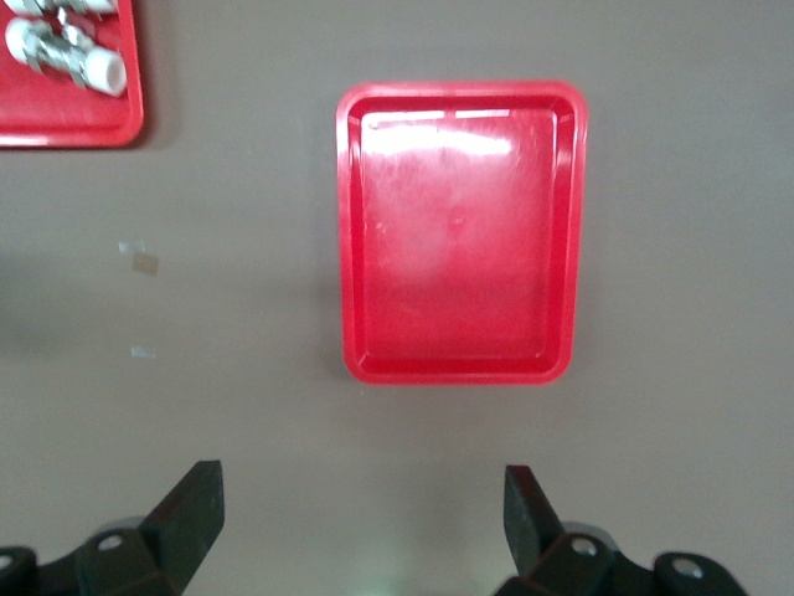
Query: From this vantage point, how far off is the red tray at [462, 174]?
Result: 54.0 centimetres.
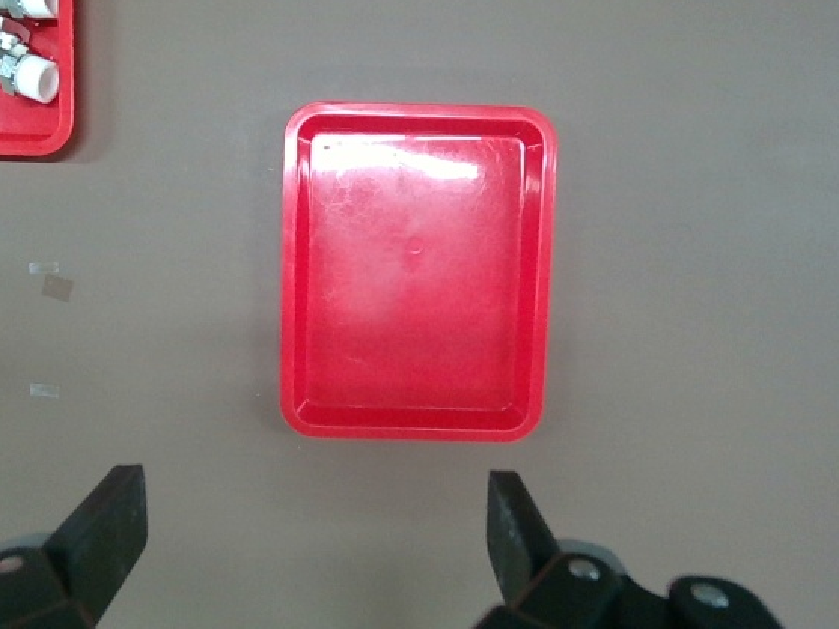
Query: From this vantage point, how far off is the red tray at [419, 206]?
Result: 59.6 centimetres.
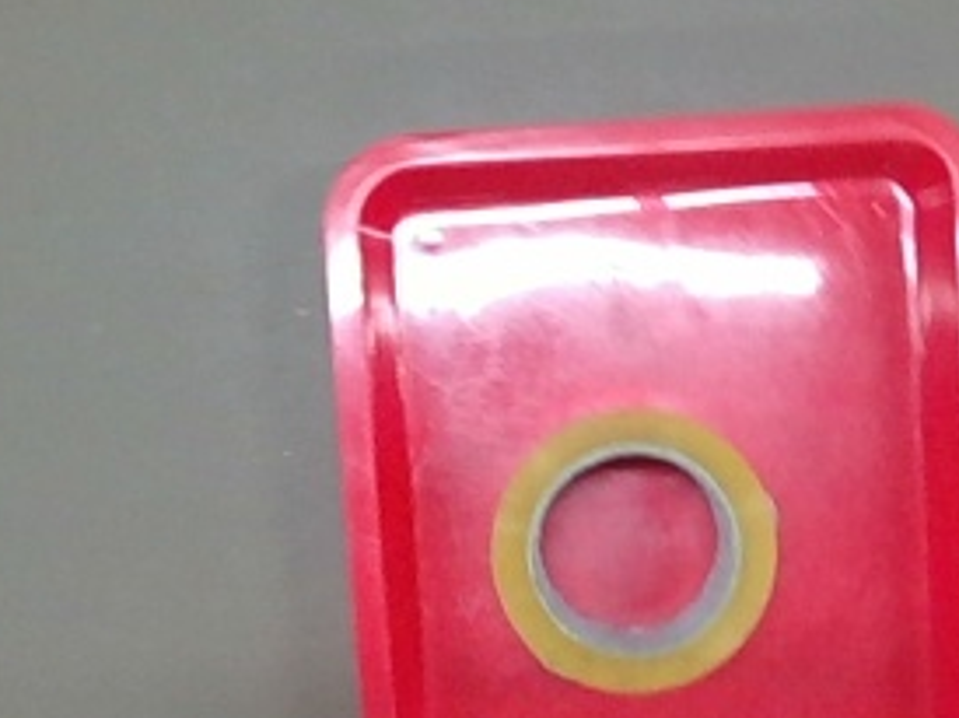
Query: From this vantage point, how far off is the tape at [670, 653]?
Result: 55.3 centimetres.
